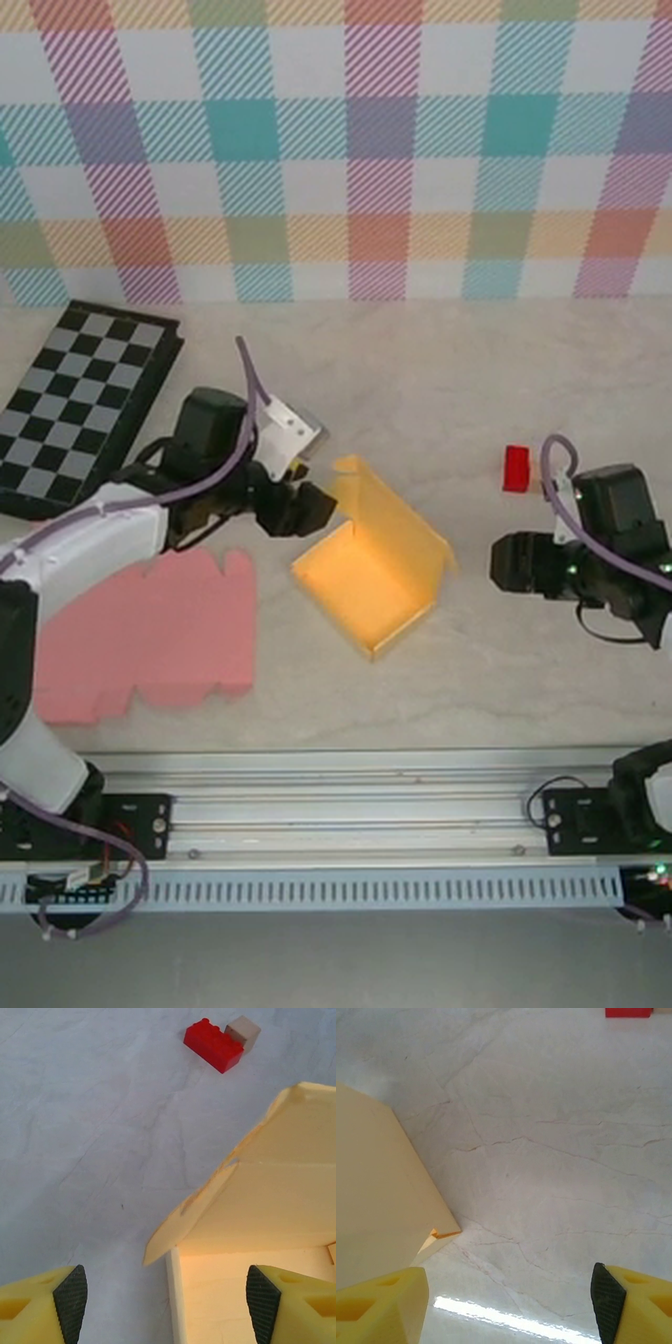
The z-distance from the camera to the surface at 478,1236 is 23 cm.
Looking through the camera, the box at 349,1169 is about 16 cm away.
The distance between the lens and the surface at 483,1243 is 23 cm.
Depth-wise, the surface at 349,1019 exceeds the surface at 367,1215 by 17 cm.
